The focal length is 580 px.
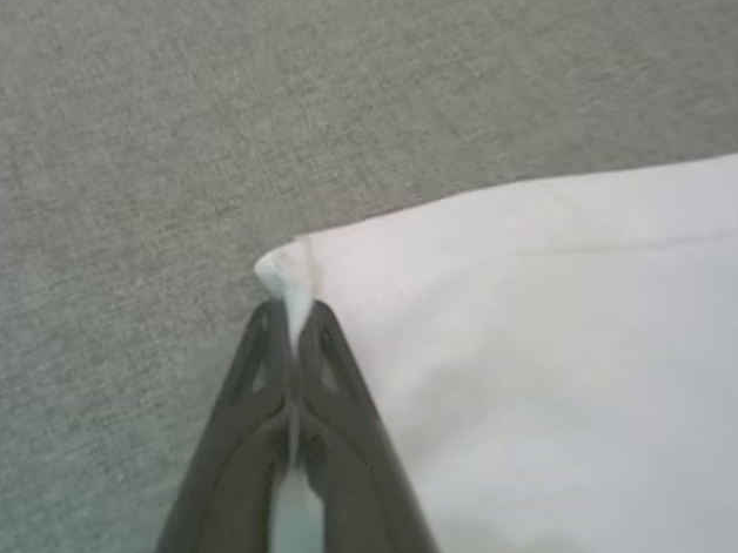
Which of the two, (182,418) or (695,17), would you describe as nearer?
(182,418)

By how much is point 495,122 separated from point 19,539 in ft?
0.41

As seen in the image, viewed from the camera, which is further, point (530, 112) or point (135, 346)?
point (530, 112)

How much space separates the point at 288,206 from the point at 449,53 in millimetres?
56

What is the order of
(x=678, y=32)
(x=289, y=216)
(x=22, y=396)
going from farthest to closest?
(x=678, y=32) → (x=289, y=216) → (x=22, y=396)

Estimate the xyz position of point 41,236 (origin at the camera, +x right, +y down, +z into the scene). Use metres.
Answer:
(-0.063, -0.008, 0.103)

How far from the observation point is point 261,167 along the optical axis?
118mm

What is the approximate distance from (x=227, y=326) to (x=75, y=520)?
0.04 metres

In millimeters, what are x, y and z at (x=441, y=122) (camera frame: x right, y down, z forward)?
(15, -34, 129)

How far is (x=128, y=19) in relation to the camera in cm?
12.3

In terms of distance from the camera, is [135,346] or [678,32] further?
[678,32]

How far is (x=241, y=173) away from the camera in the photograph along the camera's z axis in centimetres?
11.6

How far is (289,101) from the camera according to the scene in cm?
12.4

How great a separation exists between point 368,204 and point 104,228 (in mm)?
53

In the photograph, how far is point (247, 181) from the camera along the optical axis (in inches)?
4.57

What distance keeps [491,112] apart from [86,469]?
4.34 inches

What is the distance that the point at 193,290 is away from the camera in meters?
0.11

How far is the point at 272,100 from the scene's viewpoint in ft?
0.41

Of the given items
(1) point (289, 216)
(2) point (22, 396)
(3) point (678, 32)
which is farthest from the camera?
(3) point (678, 32)

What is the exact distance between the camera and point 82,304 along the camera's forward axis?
3.98 inches

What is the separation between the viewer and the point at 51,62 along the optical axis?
0.12 meters

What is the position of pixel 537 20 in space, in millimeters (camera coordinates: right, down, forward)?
(41, -63, 147)
